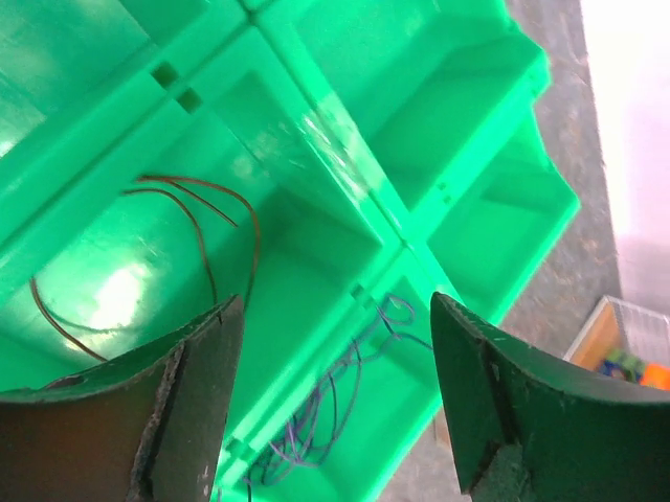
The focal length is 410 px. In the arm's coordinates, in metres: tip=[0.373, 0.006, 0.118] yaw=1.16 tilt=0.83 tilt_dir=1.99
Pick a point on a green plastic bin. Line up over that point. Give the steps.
Green plastic bin: pixel (420, 84)
Where the gripper would land: (223, 242)
Error right in the image ≈ 0.149 m
Error up in the image ≈ 0.092 m
Image right, in the arm's axes = (cos(yaw), sin(yaw)) = (cos(1.16), sin(1.16)) = (0.399, 0.917)
Image up, in the arm's axes = (-sin(yaw), cos(yaw)) = (-0.917, 0.399)
Move = error right · image right + error up · image up = 0.149 · (0.399, 0.917) + 0.092 · (-0.917, 0.399) = (-0.025, 0.173) m
Goal = tip + move = (0.373, 0.006) + (-0.025, 0.173) = (0.348, 0.179) m
Distance to move = √((-0.025)² + 0.173²) = 0.175 m
Lined up already (within 0.02 m)? 0.175 ≥ 0.02, so no
